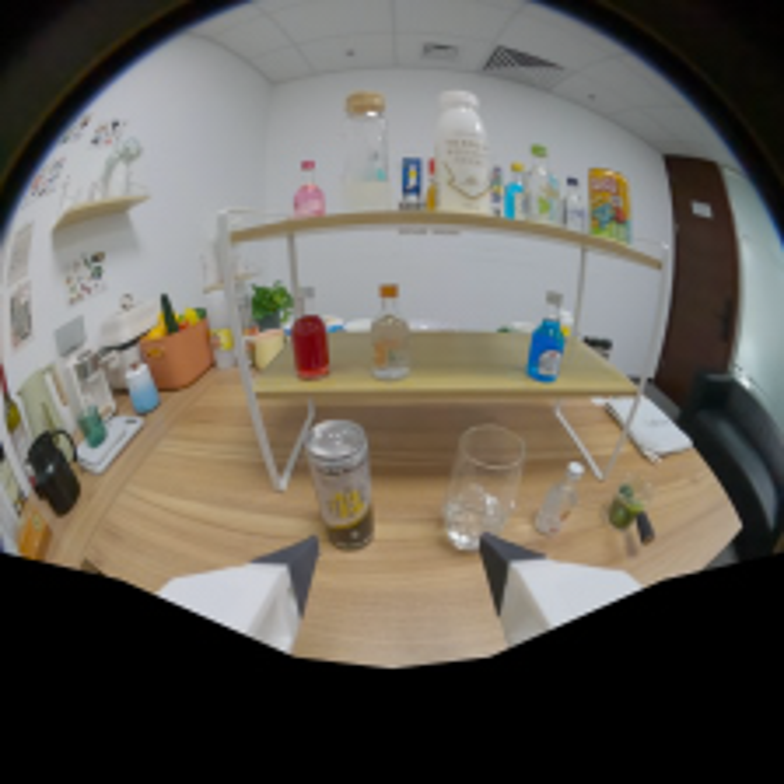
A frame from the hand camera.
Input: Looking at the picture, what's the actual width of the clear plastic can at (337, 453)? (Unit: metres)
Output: ~0.047 m
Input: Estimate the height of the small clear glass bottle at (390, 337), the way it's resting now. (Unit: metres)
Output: ~0.245 m
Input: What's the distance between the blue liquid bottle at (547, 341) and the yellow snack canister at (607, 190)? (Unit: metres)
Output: ~0.196 m
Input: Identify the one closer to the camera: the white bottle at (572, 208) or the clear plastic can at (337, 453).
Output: The clear plastic can
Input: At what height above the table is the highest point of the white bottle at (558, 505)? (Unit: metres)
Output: ~0.099 m
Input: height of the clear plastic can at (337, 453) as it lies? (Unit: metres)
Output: ~0.146 m
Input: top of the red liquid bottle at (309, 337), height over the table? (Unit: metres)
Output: ~0.251 m
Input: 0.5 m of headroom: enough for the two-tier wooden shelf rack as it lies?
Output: Yes
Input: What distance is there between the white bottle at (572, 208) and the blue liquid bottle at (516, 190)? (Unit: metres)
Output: ~0.084 m
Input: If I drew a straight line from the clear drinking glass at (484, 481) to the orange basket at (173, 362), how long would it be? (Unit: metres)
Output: ~0.737 m
